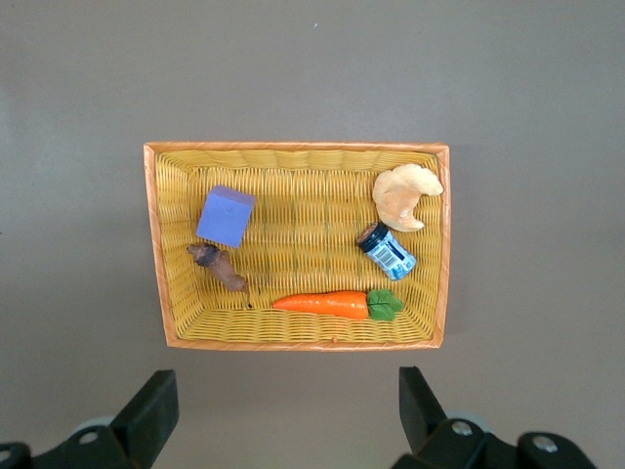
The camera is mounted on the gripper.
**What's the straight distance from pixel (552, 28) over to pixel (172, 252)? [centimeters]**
It's about 60.9 cm.

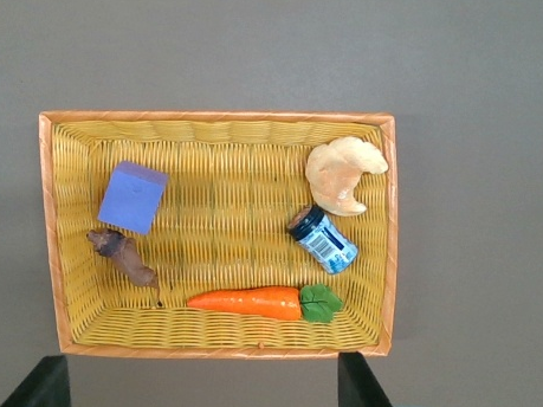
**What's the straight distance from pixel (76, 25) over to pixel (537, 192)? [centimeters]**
It's about 61.4 cm.

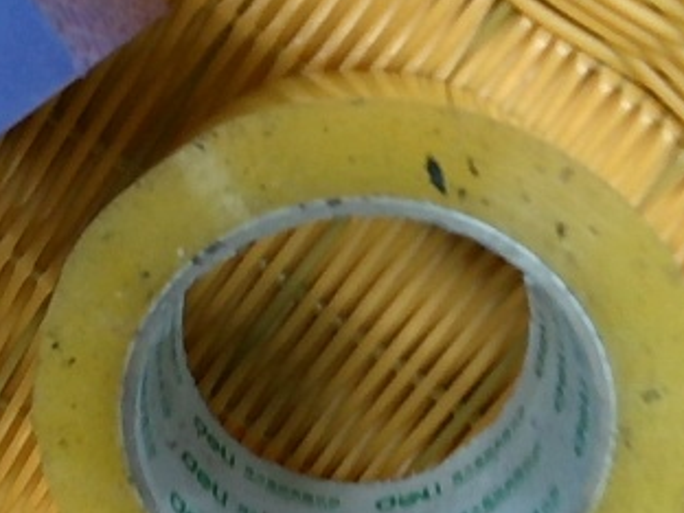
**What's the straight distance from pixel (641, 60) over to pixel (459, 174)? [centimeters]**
It's about 5.7 cm.

